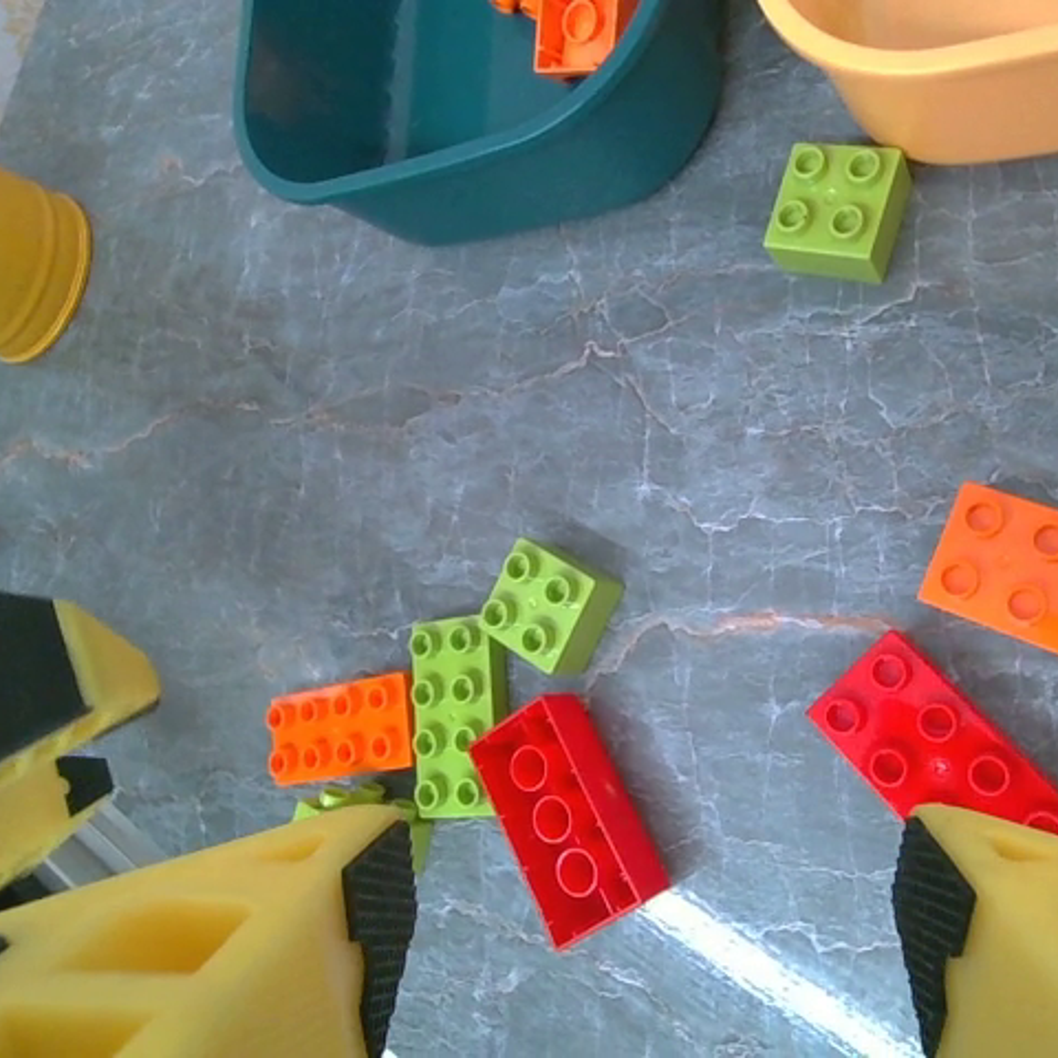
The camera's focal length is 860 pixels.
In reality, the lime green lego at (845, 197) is 0.035 meters wide.
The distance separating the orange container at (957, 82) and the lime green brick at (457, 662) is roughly 0.215 meters.
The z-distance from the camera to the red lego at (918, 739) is 0.208 meters.
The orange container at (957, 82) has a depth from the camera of 0.186 meters.
